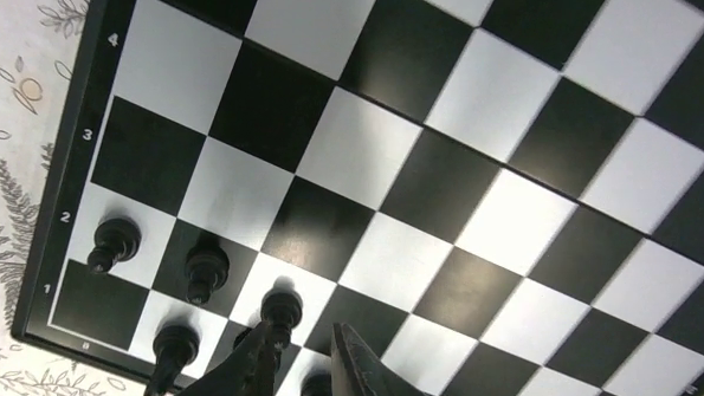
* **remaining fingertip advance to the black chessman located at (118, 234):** 1.7 inches
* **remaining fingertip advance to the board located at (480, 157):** 2.3 inches
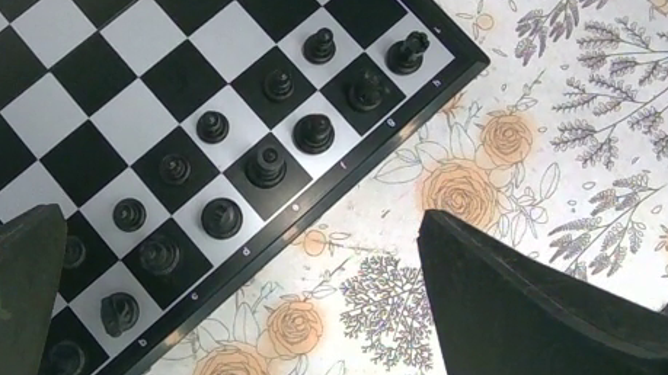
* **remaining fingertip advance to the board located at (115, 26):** 6.5 inches
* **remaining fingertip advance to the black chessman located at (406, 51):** 5.6 inches
